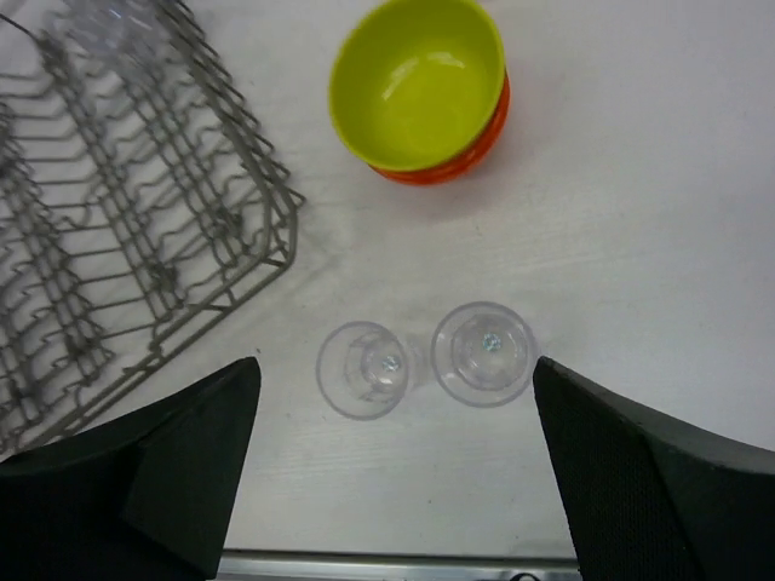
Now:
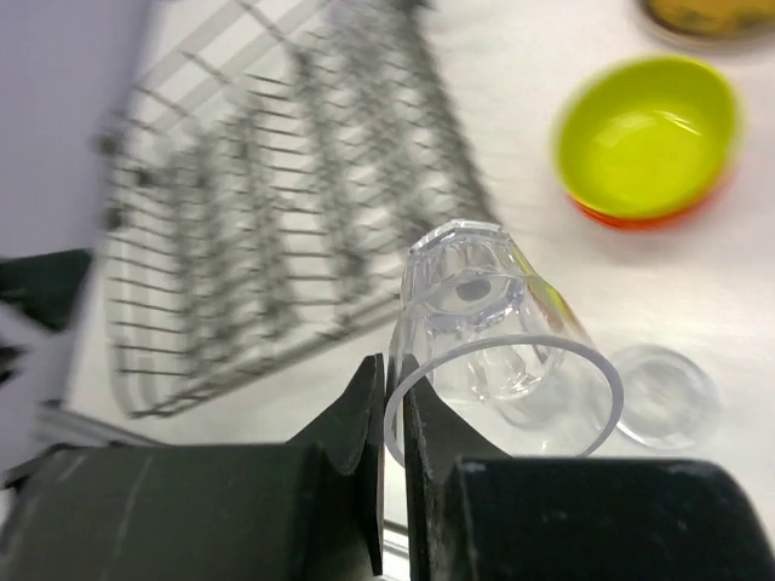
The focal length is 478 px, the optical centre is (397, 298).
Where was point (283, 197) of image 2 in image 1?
[60, 216]
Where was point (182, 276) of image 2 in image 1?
out of view
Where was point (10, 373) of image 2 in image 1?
out of view
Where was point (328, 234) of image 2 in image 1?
[122, 248]
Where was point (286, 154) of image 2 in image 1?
[51, 163]
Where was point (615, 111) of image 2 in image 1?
[387, 56]
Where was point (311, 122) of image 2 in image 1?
[73, 120]
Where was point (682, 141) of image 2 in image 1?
[459, 78]
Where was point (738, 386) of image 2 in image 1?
[563, 319]
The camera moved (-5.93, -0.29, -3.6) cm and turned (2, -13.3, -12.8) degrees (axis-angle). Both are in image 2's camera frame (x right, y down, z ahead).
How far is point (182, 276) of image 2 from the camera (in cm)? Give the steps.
Same point in image 1: out of view, so can't triangulate
Depth by eye ~ 63.8 cm
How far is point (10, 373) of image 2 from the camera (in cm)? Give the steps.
Same point in image 1: out of view, so can't triangulate
Depth by eye ~ 31.0 cm
